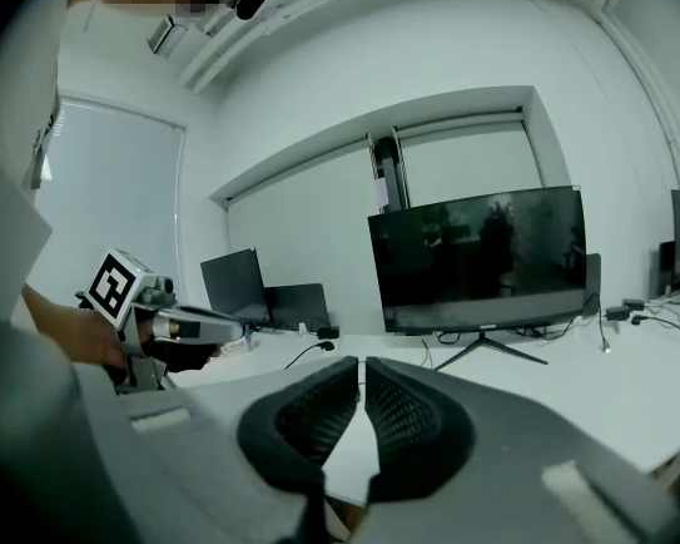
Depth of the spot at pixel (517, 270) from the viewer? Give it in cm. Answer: About 36.8 cm from the camera.
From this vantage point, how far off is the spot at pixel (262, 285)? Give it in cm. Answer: Roughly 86.9 cm from the viewpoint.
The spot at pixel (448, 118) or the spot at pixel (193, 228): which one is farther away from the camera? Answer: I think the spot at pixel (193, 228).
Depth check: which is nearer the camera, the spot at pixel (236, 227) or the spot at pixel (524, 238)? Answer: It looks like the spot at pixel (524, 238) is nearer.
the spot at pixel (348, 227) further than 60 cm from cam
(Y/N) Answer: Y
